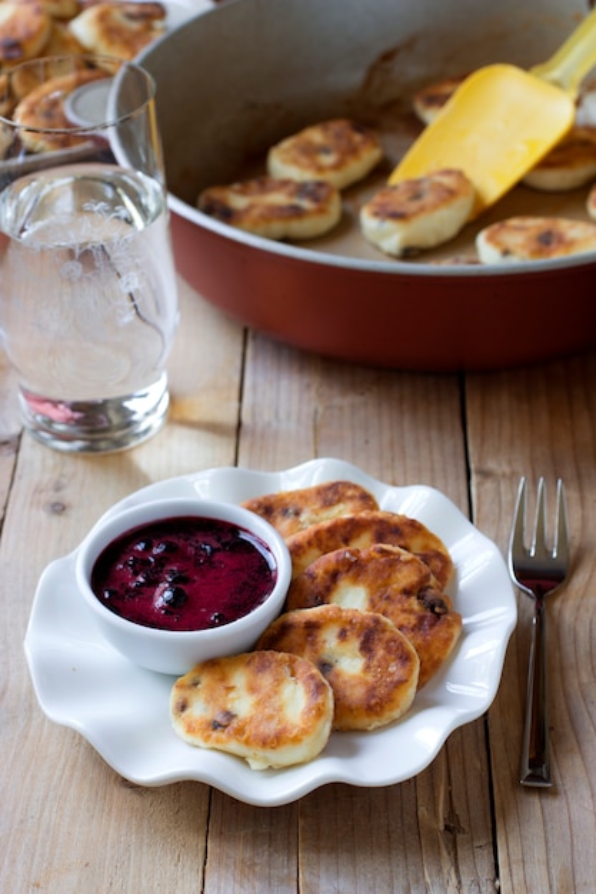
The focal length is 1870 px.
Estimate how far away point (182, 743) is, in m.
0.725
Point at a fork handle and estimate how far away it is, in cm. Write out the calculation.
Pixel: (536, 707)
Edges: (535, 784), (539, 597)
Apparent size = sqrt((539 - 535)**2 + (784 - 597)**2) = 187 px
True size ~ 7.5 cm
Distance from the camera = focal length * true size / apparent size = 1870 * 7.5 / 187 = 75.0 cm
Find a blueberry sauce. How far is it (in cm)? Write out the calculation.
Pixel: (185, 574)
Edges: (92, 579), (275, 570)
Apparent size = sqrt((275 - 92)**2 + (579 - 570)**2) = 183 px
True size ~ 7.5 cm
Distance from the camera = focal length * true size / apparent size = 1870 * 7.5 / 183 = 76.6 cm
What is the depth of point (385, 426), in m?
0.942
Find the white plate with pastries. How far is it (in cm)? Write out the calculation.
Pixel: (346, 759)
Edges: (37, 690), (513, 626)
Apparent size = sqrt((513 - 37)**2 + (690 - 626)**2) = 480 px
True size ~ 19.2 cm
Distance from the camera = focal length * true size / apparent size = 1870 * 19.2 / 480 = 74.8 cm
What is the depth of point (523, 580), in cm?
83.0
